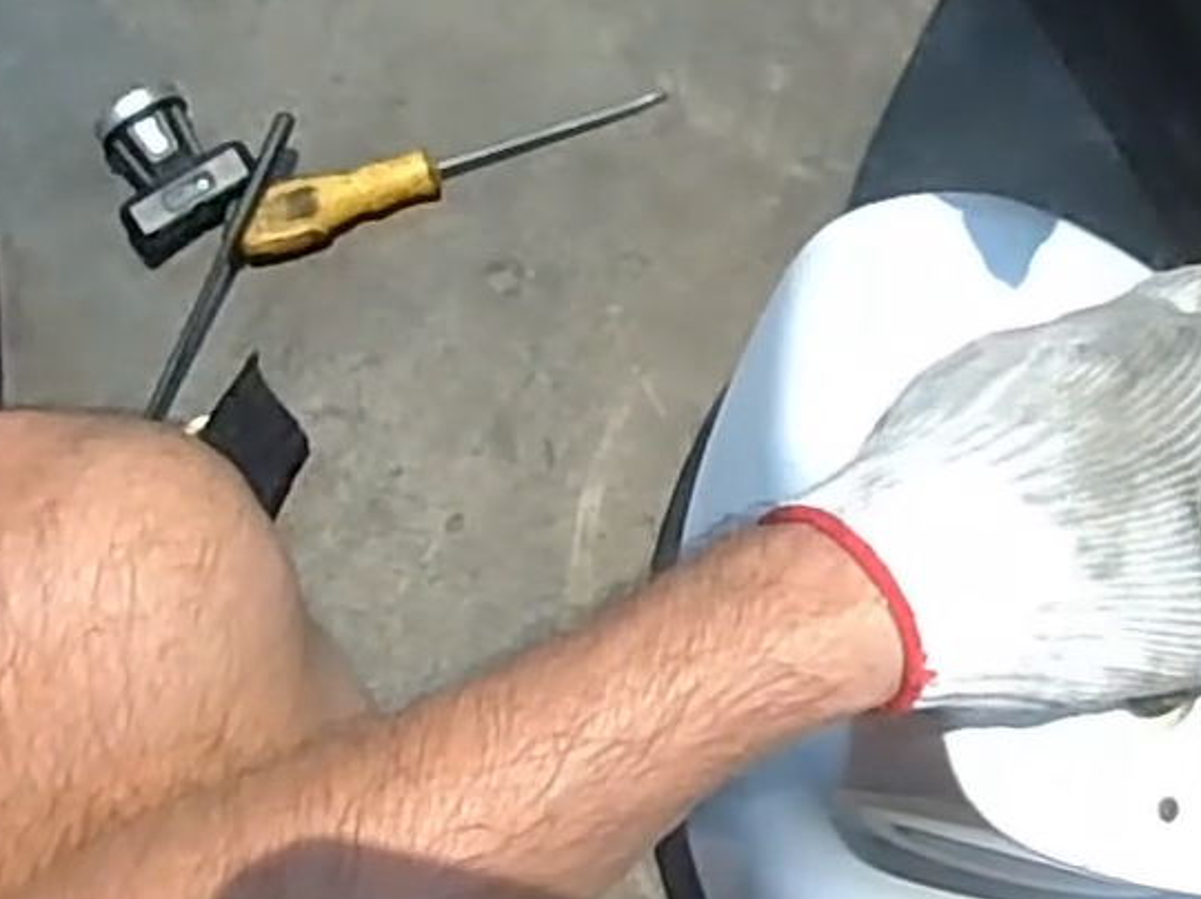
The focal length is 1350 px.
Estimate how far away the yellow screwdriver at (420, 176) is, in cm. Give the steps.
Edges: (240, 231), (665, 102)
Real span across the view ≈ 24.1 cm
Span in pixels = √((665 − 240)² + (231 − 102)²) = 444 px
Distance = focal length × real span ÷ span in pixels = 1350 × 24.1 ÷ 444 = 73.3 cm
